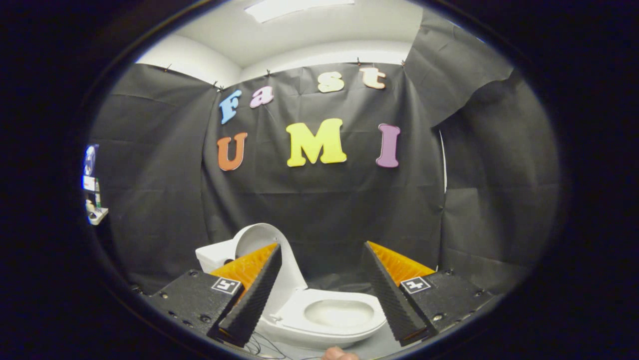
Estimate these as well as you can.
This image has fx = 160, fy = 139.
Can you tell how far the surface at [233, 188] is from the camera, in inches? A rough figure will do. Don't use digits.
Forty-three inches.
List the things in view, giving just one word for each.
Toilet, letters, curtains, gripper, light, ceiling
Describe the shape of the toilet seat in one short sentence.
The toilet seat is a rounded oval ring.
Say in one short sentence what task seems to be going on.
A two-fingered gripper is facing a toilet with its lid up, perhaps to close the lid.
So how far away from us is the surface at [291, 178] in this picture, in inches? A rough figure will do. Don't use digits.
Forty inches.
